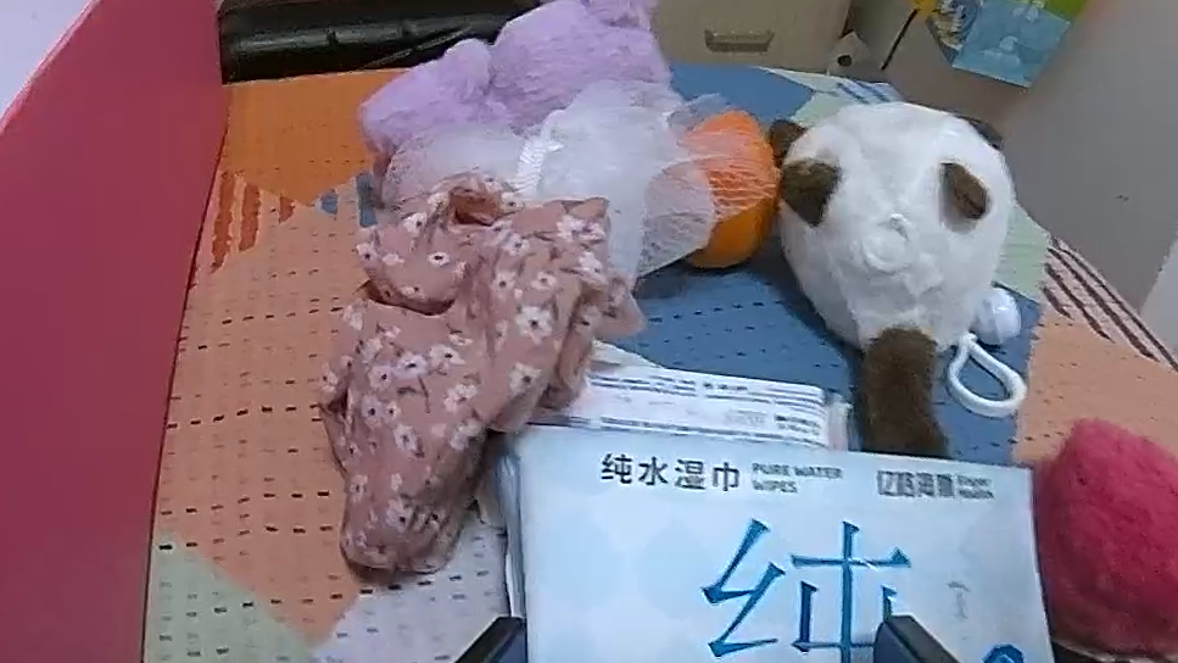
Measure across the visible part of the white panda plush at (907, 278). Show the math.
Actual size ~ 5.8 cm
Endpoints: (796, 282), (995, 276)
Size in pixels = sqrt((995 - 796)**2 + (282 - 276)**2) = 199 px
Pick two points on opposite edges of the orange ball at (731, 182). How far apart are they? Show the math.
Actual size ~ 4.8 cm
Endpoints: (730, 109), (733, 266)
Size in pixels = sqrt((733 - 730)**2 + (266 - 109)**2) = 157 px
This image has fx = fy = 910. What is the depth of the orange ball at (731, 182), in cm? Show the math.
Distance = focal length * actual size / size in pixels = 910 * 4.8 / 157 = 27.8 cm
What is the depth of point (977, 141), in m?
0.24
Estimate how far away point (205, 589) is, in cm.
17.4
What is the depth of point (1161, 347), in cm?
31.1
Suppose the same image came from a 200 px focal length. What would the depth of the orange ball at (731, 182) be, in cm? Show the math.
Distance = focal length * actual size / size in pixels = 200 * 4.8 / 157 = 6.1 cm
